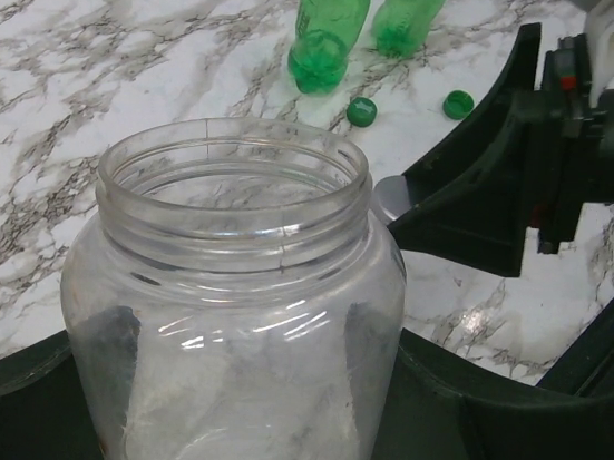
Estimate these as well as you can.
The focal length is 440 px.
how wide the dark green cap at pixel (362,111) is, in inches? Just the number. 1.2
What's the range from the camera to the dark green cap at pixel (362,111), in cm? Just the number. 44.4
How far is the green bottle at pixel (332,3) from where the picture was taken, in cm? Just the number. 36.2
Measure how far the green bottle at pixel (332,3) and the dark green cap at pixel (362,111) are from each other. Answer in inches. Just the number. 4.5
